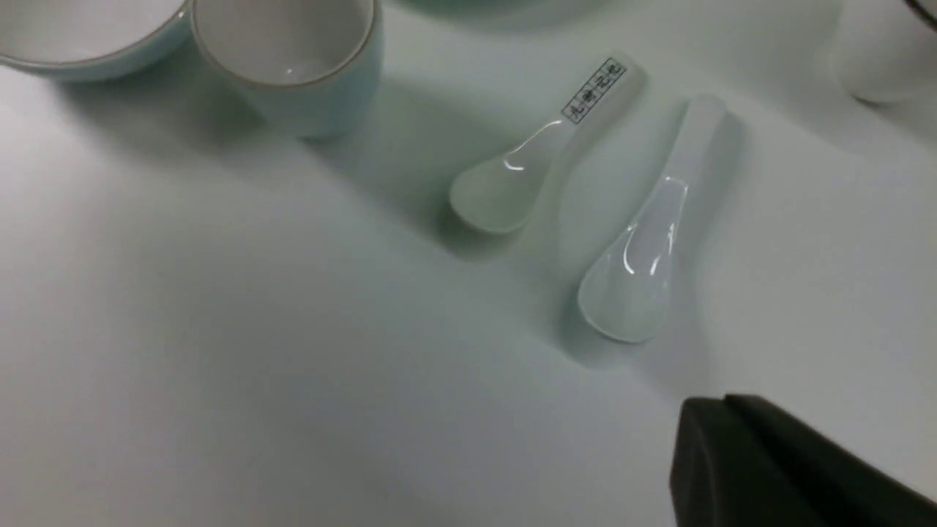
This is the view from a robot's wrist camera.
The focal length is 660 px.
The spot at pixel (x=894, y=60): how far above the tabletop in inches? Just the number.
2.0

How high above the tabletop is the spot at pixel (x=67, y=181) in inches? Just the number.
0.0

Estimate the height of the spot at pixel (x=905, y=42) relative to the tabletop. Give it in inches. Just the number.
2.5

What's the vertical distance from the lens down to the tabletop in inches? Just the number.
12.0

